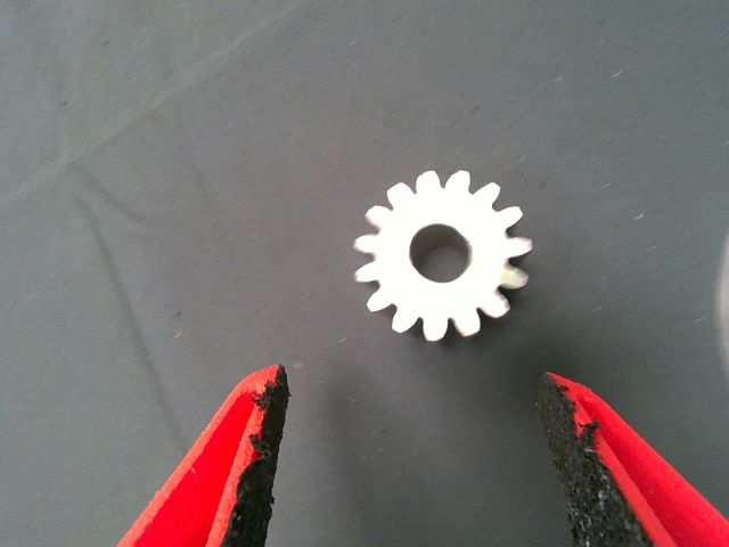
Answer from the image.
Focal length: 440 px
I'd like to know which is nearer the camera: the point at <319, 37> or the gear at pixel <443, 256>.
The gear at pixel <443, 256>
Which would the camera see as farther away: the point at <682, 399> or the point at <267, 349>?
The point at <267, 349>
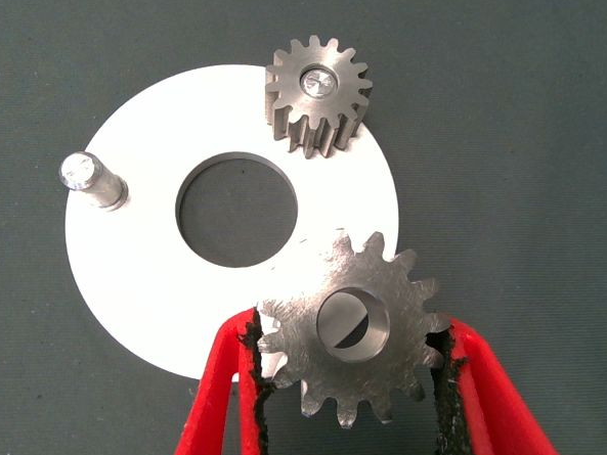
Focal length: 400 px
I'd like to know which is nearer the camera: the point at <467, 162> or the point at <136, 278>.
The point at <136, 278>
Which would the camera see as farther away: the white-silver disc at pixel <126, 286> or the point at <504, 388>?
The white-silver disc at pixel <126, 286>
